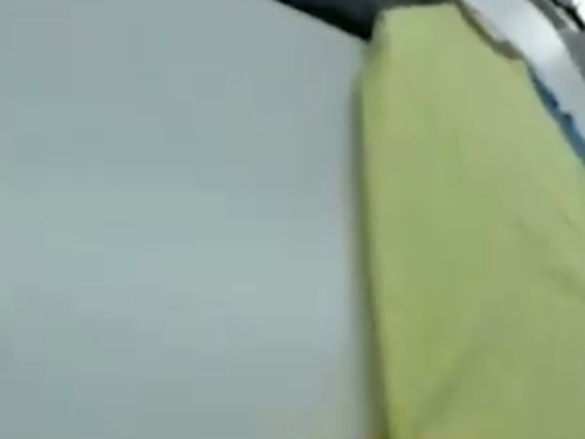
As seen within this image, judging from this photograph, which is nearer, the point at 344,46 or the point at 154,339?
the point at 154,339

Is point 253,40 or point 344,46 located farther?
point 344,46

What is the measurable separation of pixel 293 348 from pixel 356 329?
0.98 inches

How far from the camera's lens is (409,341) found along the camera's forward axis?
0.134m

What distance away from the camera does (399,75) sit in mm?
208

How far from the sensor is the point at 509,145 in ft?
0.835

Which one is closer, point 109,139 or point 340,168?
point 109,139

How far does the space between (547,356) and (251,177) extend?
175 millimetres

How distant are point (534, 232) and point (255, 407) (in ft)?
0.671

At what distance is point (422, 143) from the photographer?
19.2 cm

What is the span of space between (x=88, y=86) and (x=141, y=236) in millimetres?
58

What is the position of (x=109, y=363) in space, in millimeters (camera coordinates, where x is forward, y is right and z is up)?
(88, -47, -33)

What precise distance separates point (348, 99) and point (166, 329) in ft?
0.435

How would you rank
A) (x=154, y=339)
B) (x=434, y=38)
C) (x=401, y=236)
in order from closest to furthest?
(x=154, y=339), (x=401, y=236), (x=434, y=38)

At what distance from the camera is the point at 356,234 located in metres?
0.147

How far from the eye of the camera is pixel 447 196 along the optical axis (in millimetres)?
183

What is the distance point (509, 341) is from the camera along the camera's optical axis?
0.163 metres

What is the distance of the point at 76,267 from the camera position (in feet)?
0.313

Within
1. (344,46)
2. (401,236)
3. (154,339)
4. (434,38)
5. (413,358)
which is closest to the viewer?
(154,339)

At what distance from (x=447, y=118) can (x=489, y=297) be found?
0.108 metres

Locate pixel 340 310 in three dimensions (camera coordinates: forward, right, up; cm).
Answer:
(12.8, 1.5, -2.9)

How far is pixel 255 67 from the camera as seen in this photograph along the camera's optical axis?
162mm

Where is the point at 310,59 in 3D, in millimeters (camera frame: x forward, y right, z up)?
(185, 5, 77)
